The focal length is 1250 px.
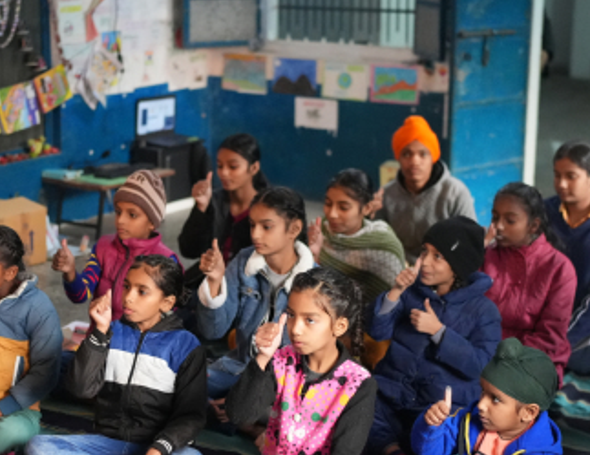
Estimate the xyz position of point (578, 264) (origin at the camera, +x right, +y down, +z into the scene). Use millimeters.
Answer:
(1121, 145, 5005)

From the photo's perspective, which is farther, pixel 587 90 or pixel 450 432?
pixel 587 90

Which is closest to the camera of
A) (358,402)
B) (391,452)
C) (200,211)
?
(358,402)

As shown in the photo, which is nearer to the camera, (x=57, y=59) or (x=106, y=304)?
(x=106, y=304)

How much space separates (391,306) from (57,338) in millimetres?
1112

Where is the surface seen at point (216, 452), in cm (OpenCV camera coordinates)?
(-27, 76, 426)

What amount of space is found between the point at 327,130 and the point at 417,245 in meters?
2.78

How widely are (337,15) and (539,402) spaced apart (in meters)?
5.24

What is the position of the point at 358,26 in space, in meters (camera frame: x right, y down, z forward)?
(0.41, -1.31, 8.17)

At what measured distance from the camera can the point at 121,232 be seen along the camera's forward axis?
4.65 meters

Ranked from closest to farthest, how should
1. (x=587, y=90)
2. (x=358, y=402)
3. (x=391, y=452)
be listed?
(x=358, y=402), (x=391, y=452), (x=587, y=90)

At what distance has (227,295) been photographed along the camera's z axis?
14.3ft

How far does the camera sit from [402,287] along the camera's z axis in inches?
160

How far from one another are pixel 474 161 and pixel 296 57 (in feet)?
4.76

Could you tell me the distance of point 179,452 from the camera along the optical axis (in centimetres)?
388

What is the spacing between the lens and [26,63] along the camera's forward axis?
714 centimetres

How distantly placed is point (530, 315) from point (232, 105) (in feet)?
14.0

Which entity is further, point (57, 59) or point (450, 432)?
point (57, 59)

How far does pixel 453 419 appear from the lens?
3.86 m

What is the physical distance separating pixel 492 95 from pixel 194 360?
4.02m

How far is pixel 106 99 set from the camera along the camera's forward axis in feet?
24.9

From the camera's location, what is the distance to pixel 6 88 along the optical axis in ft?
22.8

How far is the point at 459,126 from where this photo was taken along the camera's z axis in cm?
728
